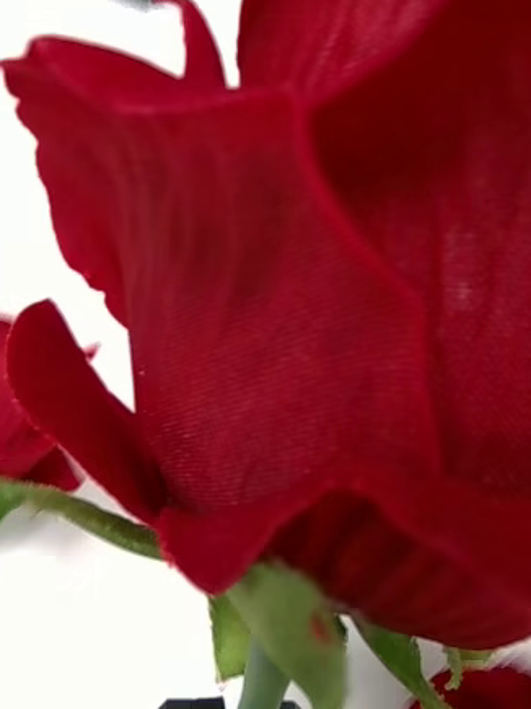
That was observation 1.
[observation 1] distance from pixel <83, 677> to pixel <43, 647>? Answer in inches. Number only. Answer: 0.8
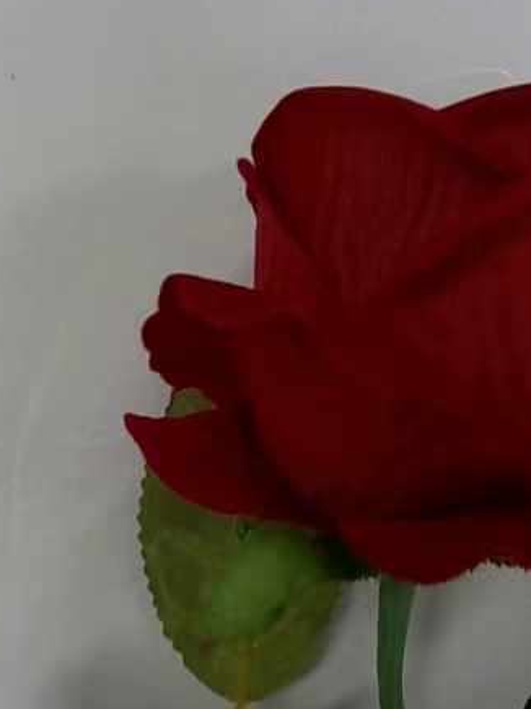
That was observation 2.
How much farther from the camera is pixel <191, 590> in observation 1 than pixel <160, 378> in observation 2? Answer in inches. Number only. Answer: 4.7
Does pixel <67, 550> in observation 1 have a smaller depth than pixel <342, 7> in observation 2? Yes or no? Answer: no
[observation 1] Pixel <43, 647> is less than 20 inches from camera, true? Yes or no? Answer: yes
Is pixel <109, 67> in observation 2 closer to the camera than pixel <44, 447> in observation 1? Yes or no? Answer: yes
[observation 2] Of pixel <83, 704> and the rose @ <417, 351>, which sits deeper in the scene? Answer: pixel <83, 704>
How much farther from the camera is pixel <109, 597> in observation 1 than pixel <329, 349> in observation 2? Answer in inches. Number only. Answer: 6.8
